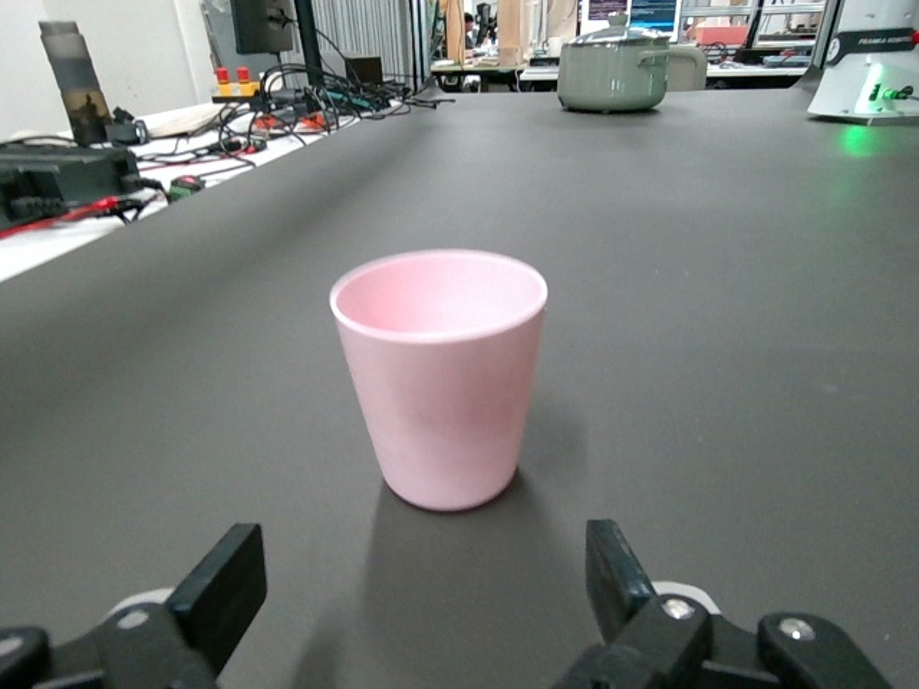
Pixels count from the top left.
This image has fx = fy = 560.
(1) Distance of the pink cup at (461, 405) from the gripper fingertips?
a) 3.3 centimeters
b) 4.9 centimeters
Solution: b
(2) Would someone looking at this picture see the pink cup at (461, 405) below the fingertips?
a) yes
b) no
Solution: b
